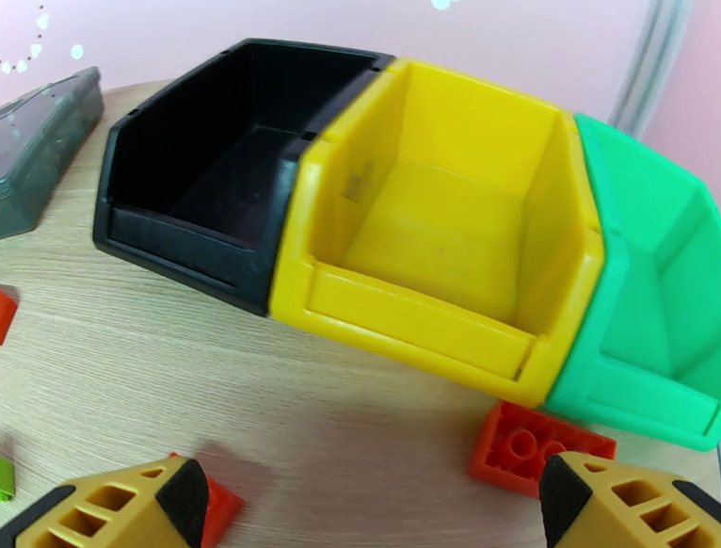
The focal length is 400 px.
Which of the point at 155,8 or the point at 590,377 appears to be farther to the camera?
the point at 155,8

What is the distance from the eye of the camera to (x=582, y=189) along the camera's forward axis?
0.158 m

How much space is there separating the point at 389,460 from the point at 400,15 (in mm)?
388

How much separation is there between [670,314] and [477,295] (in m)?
0.147

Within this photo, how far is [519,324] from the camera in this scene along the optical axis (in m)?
0.187

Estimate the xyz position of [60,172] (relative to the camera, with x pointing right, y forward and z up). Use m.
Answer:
(-0.269, 0.263, 0.094)

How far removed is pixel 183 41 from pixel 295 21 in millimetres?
133

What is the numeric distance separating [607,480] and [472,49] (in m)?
0.413

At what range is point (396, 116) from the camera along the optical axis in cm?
23.7

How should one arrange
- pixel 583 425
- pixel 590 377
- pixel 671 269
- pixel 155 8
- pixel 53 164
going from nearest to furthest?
1. pixel 590 377
2. pixel 583 425
3. pixel 671 269
4. pixel 53 164
5. pixel 155 8

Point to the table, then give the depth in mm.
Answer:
[357,407], 170 mm

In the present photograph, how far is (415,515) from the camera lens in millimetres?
139

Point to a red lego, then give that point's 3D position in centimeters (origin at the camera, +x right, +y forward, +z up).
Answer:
[535,448], at (7.1, 13.7, -7.0)

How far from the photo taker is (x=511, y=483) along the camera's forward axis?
134 mm

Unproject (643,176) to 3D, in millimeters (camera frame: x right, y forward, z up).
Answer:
(200, 218, 72)

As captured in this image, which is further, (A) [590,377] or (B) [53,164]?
(B) [53,164]

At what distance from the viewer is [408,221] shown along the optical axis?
24.2 cm

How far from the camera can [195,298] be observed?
0.199 meters

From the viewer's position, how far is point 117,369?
168 mm
